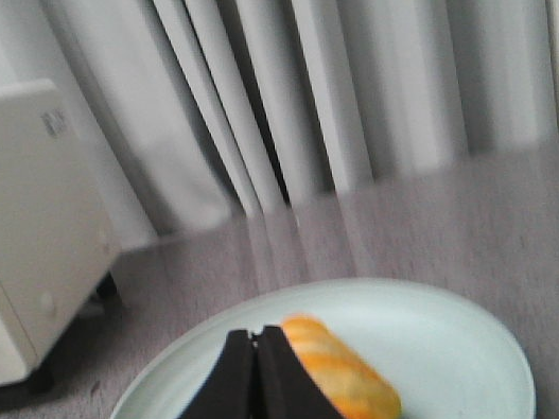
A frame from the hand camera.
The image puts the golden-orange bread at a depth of 22 centimeters.
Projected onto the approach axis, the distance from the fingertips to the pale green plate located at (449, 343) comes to 14 centimeters.
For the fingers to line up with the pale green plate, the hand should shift 10 centimeters to the right.
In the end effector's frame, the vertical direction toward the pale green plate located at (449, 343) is down.
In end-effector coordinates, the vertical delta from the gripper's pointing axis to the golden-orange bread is 7 centimeters down.
